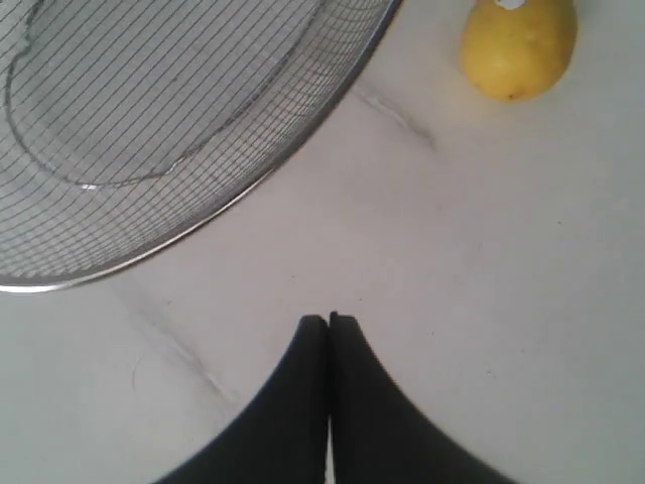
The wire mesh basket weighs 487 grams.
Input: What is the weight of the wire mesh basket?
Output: 487 grams
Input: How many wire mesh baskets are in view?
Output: One
Input: How far is it from the lemon located at [518, 45] over to the point at [194, 284]?
Output: The distance is about 21cm.
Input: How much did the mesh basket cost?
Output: I can't tell the basket's price from a photo.
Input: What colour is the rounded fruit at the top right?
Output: Yellow
Input: What is the depth value of the lemon located at [518, 45]?
Output: The lemon located at [518, 45] sits about 24cm away.
